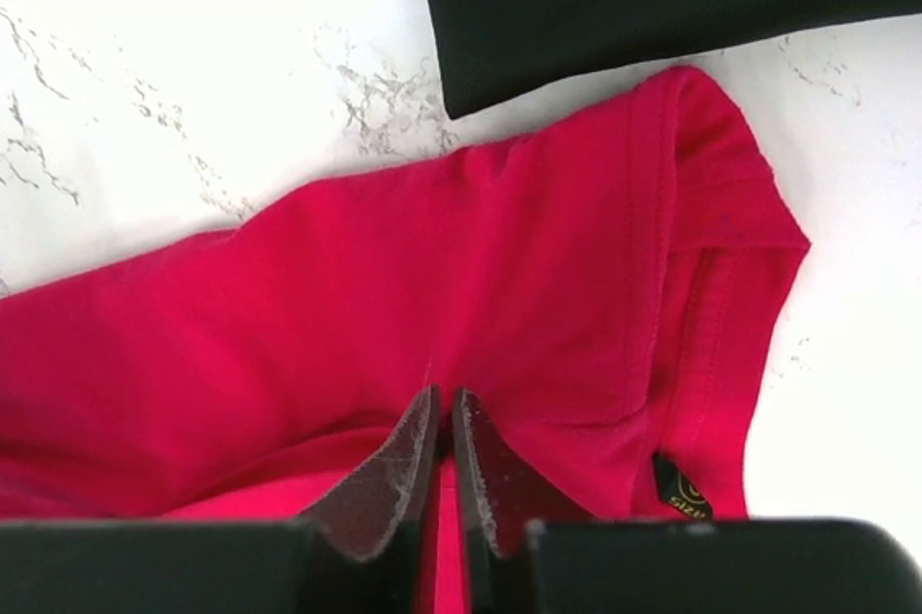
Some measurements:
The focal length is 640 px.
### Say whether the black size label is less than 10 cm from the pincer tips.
yes

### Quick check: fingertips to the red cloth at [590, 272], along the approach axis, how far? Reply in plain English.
Ignoring sideways offset, the red cloth is ahead of the fingertips along the tool axis by 3.9 cm.

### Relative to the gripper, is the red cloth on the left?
no

